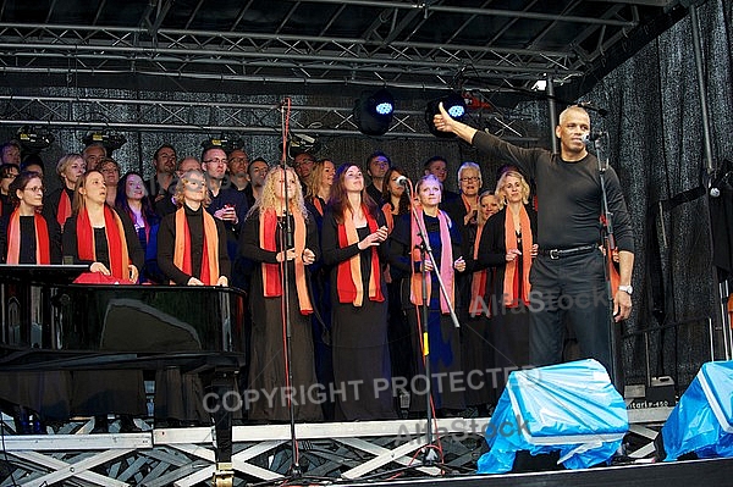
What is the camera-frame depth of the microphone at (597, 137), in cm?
534.4
